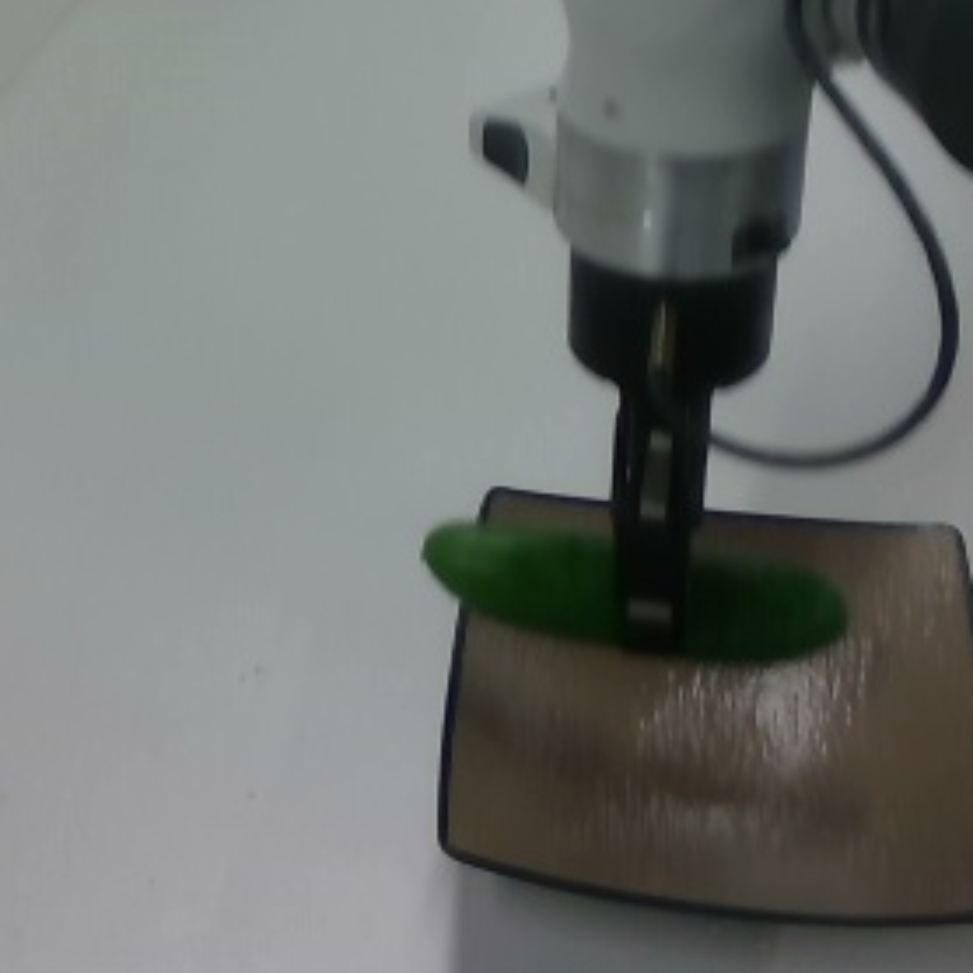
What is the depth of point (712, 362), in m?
0.760
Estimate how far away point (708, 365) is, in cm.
76.1
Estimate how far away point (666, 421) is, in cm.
77.1
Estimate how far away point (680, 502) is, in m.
0.759
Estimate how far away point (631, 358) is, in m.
0.764
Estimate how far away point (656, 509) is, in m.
0.759
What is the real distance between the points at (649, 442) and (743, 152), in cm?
12.4
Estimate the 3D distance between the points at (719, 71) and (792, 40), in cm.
2.8
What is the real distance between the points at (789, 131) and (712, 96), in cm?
3.8
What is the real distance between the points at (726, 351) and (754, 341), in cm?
1.3
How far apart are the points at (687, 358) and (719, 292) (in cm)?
2.8
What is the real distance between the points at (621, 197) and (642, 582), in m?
0.159
